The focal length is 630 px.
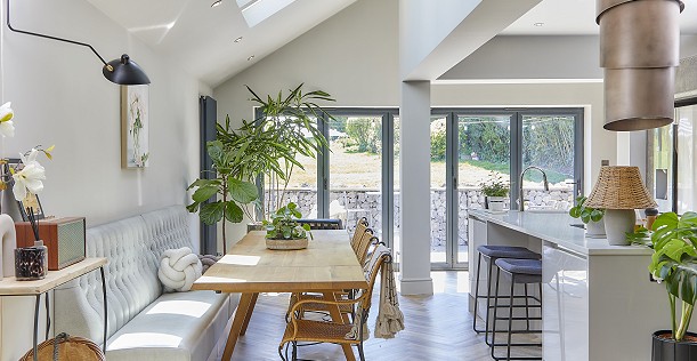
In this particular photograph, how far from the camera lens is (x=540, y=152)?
315 inches

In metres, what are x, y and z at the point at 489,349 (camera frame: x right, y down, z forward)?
(1.03, 1.23, 4.58)

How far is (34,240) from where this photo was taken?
235 cm

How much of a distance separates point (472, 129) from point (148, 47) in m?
4.42

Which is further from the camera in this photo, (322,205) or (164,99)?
(322,205)

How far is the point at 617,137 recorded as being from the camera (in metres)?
7.53

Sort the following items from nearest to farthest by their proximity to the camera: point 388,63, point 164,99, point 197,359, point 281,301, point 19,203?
point 19,203 < point 197,359 < point 164,99 < point 281,301 < point 388,63

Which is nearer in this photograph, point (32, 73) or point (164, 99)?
point (32, 73)

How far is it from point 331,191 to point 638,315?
5139mm

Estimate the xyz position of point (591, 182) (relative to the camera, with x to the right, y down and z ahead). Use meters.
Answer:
(3.04, 0.02, 7.86)

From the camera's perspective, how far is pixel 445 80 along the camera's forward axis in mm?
6535

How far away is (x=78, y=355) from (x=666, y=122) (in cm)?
250

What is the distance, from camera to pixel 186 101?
612cm

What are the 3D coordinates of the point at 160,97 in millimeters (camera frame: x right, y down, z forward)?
(-1559, -685, 5195)

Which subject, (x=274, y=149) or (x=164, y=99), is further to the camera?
(x=274, y=149)

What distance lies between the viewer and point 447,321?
538 cm

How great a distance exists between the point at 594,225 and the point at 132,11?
10.2 feet

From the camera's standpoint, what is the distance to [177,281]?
14.5ft

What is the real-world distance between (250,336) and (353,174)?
3345 mm

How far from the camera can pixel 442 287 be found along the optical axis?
6867 millimetres

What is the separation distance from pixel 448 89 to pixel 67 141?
524cm

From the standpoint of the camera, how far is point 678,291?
2.43 meters

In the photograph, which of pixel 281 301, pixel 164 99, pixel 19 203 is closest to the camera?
pixel 19 203
